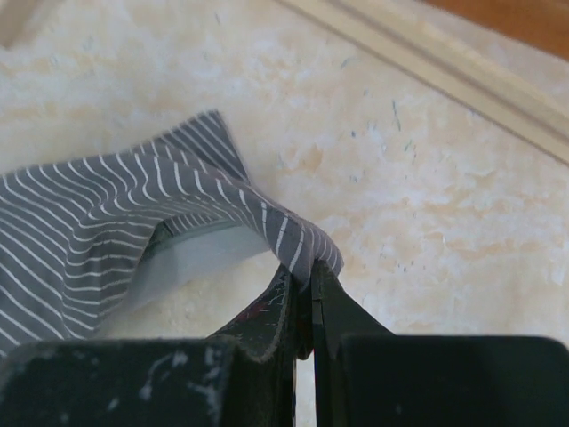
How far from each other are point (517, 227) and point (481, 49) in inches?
5.98

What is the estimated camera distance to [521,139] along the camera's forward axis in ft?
0.991

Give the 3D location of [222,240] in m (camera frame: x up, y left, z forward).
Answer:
(-0.017, 0.037, 0.242)

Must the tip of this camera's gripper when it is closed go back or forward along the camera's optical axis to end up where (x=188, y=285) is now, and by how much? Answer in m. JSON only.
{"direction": "forward", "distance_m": 0.119}

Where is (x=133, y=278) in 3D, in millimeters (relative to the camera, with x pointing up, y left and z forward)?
(-41, 93, 249)

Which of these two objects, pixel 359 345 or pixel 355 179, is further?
pixel 355 179

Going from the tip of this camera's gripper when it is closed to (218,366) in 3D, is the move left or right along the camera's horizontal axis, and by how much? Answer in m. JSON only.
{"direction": "left", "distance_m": 0.016}

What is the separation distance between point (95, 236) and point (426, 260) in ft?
0.738

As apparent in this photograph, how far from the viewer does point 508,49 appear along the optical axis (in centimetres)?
31.0

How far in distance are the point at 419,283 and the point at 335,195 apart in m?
0.092

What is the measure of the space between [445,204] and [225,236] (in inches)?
6.72

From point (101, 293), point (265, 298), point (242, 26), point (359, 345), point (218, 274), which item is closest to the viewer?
point (359, 345)

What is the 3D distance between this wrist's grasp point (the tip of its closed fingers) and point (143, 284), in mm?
143

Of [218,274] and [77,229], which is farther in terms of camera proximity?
[218,274]

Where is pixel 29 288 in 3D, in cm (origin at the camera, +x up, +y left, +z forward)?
(-4.6, 15.5, 24.7)

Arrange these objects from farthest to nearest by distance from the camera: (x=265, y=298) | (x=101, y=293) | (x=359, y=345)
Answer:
1. (x=101, y=293)
2. (x=265, y=298)
3. (x=359, y=345)

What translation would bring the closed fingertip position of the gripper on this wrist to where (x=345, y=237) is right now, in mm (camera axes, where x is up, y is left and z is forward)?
(4, -35, 131)

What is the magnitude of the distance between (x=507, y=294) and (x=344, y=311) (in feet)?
0.842

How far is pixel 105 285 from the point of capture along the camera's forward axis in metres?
0.239

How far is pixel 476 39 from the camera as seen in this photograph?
12.14 inches

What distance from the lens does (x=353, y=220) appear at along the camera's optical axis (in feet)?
0.925

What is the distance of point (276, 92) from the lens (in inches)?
11.33

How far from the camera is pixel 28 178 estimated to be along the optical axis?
0.253 metres

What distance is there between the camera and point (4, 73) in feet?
0.893

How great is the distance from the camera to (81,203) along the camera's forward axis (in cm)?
24.8

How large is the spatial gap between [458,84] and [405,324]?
0.188 metres

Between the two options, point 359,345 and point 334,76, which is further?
point 334,76
